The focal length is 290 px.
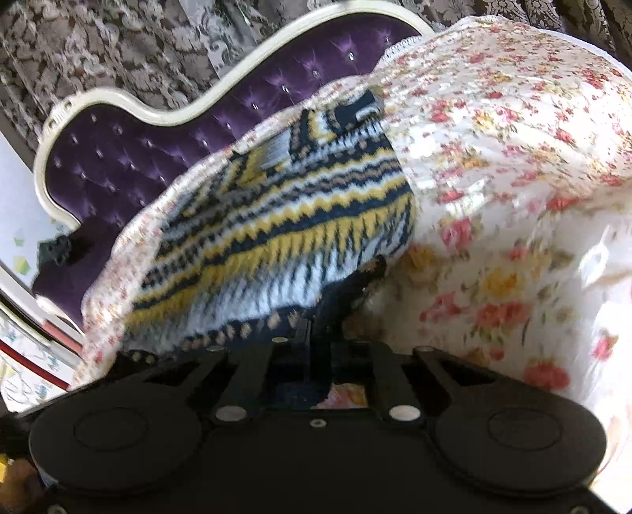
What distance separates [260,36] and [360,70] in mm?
259

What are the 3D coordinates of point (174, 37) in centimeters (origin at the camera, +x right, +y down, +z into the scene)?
(-37.5, -57.7, 53.1)

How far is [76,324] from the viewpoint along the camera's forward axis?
609 mm

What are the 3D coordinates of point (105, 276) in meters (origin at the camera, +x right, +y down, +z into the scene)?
(-0.541, 0.042, 0.602)

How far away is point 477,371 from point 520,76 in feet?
1.28

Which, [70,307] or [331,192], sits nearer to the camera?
[331,192]

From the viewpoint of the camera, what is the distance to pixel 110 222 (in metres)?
0.76

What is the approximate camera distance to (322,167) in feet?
1.04

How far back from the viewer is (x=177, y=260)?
0.36 metres

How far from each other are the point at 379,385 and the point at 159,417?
0.05 metres

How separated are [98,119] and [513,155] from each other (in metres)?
1.01

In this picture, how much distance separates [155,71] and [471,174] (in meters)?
0.84

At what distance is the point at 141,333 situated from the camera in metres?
0.29

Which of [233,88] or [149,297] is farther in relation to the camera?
[233,88]

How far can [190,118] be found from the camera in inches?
27.77

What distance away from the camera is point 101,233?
72.1cm

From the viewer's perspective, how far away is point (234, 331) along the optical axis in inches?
8.21

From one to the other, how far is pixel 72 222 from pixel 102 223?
4.92 inches

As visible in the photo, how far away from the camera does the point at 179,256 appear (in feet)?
1.21

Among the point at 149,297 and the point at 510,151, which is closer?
the point at 510,151

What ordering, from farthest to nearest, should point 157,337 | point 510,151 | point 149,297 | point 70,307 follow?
point 70,307
point 149,297
point 157,337
point 510,151

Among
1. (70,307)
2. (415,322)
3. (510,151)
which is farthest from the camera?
(70,307)

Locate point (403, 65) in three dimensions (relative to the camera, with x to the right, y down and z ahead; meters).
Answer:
(0.157, -0.365, 0.450)
